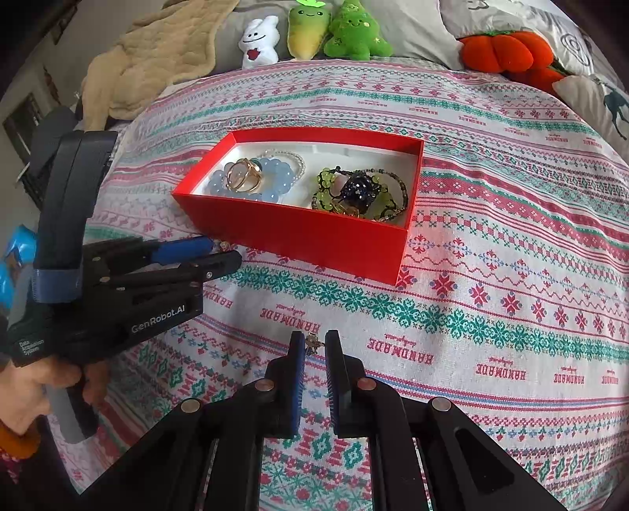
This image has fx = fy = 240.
<question>the depth at the spot at (281,469)? Roughly is fine.</question>
<answer>100mm</answer>
<question>Of the two, the spot at (358,406) and the spot at (404,270), which is closest to the camera?</question>
<answer>the spot at (358,406)</answer>
<question>Give me the range from the camera to the spot at (494,399). Roughly is fine.</question>
<answer>104mm</answer>
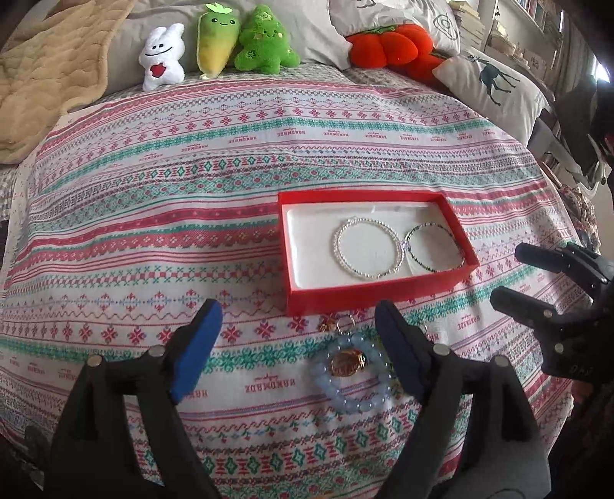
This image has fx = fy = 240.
<question>the depth at the spot at (126,225)? Roughly is fine.</question>
<answer>217mm</answer>
<question>Of the two, the spot at (416,354) and the spot at (116,271), which is closest to the camera?</question>
<answer>the spot at (416,354)</answer>
<question>Give me the range from the camera to the spot at (160,256). Roughly is fine.</question>
<answer>199mm</answer>
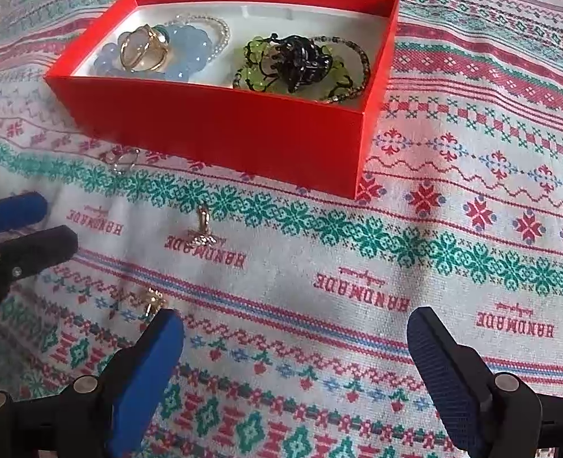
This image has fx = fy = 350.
<question>the depth at the spot at (200,1)? Roughly is fine.</question>
<answer>181mm</answer>
<question>Of the two, the spot at (185,262) and the spot at (259,410), which is closest to the camera?</question>
<answer>the spot at (259,410)</answer>
<question>Give me the range from the camera to the spot at (461,324). Roughly is fine.</question>
<answer>127mm</answer>
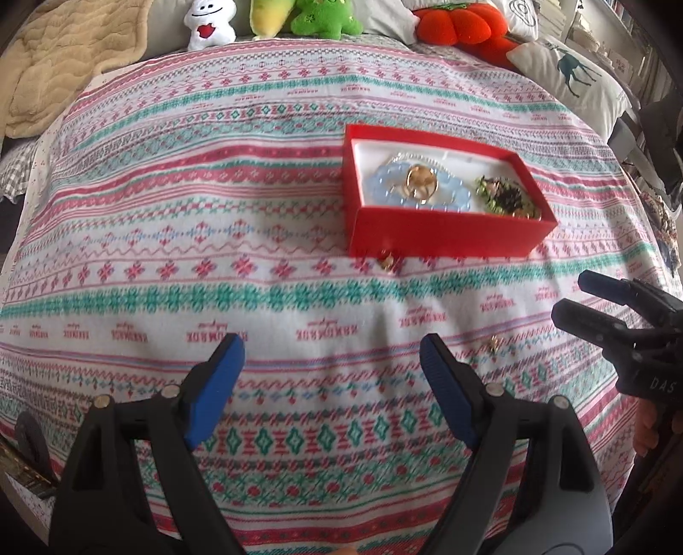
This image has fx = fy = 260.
<question>the depth at the spot at (399,384)? Roughly is fine.</question>
<answer>152mm</answer>
<question>Of the two, the spot at (310,159) and the spot at (396,225), which is closest to the camera?</question>
<answer>the spot at (396,225)</answer>
<question>Give me the range from the camera to the spot at (397,354). Roughly is fine.</question>
<answer>161mm</answer>
